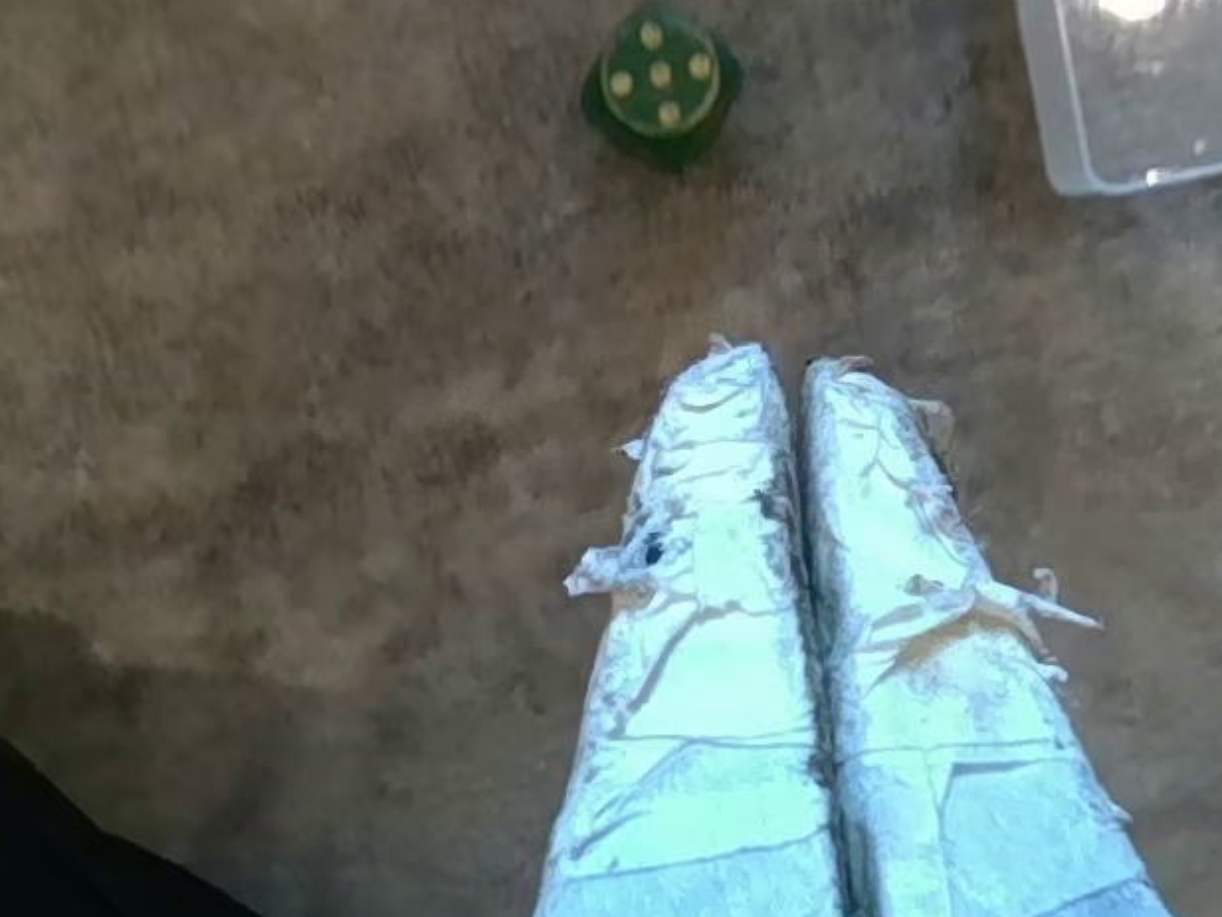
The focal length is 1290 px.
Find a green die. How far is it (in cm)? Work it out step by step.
Pixel: (668, 76)
Edges: (624, 151), (701, 26)
Apparent size = sqrt((701 - 624)^2 + (151 - 26)^2) = 147 px
Actual size ≈ 5.5 cm
Distance from the camera = focal length * actual size / apparent size = 1290 * 5.5 / 147 = 48.3 cm
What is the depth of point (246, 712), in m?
0.559
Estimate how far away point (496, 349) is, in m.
0.549
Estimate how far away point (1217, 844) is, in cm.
56.4
